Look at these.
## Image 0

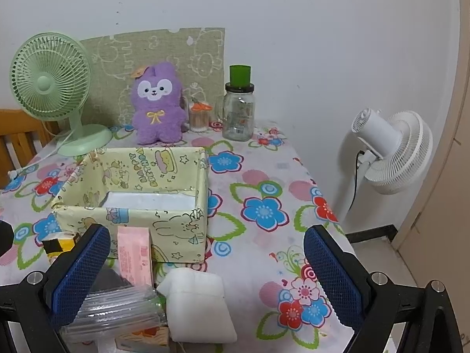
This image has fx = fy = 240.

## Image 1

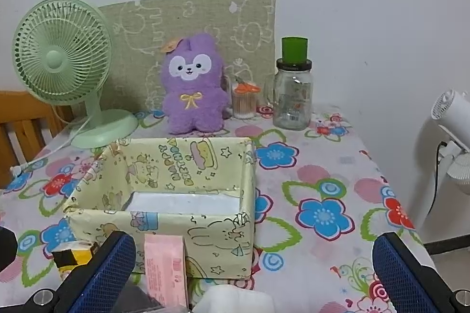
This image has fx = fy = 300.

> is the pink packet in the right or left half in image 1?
left
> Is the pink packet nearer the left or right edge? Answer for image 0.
left
